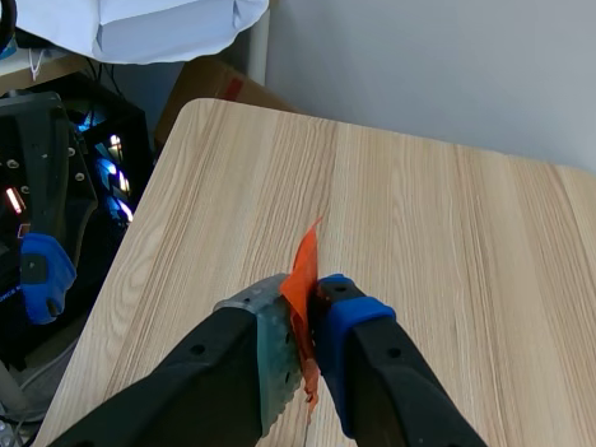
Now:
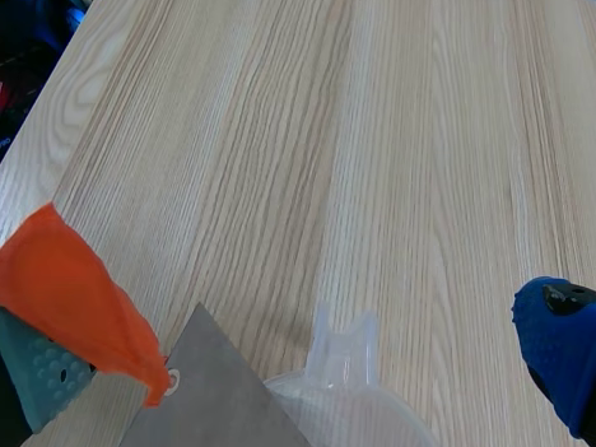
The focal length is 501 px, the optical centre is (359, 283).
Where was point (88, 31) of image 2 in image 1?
[136, 228]
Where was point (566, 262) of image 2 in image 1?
[500, 383]
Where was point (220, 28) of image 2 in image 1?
[232, 215]
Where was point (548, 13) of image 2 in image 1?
[485, 173]
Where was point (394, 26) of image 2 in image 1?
[363, 198]
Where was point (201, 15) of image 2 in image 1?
[217, 206]
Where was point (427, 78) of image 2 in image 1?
[389, 239]
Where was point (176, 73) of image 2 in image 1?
[200, 255]
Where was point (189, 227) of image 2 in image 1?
hidden
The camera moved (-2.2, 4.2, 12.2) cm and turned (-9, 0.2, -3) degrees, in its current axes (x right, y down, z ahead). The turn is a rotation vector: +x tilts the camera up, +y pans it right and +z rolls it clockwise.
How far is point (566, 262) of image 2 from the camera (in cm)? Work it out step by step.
Same point in image 1: (500, 383)
Lens distortion: small
Corrected for the turn = (500, 383) rotated by (9, -0.2, 3) degrees = (492, 310)
Disparity in x = 492 - 566 = -74 px
Pixels from centre = 492 - 359 = 133 px
Depth = (focal length * move right - pixels from centre * move ahead) / disparity = (501 * (-2.2) - 133 * 12.2) / (-74) = (-1102.2 - 1622.6) / (-74) = -2724.8 / (-74) = 36.8 cm
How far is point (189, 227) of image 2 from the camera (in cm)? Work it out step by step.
Same point in image 1: hidden, so can't triangulate
Depth by eye ≈ 31.2 cm
